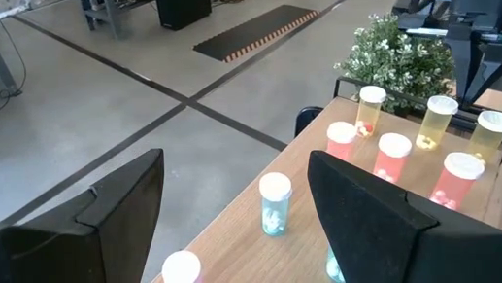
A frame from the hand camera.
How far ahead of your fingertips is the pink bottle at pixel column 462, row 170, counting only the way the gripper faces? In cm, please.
The axial distance from the jaws to the pink bottle at pixel column 462, row 170 is 14 cm.
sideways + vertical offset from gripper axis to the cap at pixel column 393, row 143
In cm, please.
The sideways and vertical offset from the gripper's axis to the cap at pixel column 393, row 143 is 17 cm right and 8 cm down.
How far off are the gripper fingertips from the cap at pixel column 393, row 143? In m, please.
Straight-line range from the fingertips to the cap at pixel column 393, row 143: 0.27 m.
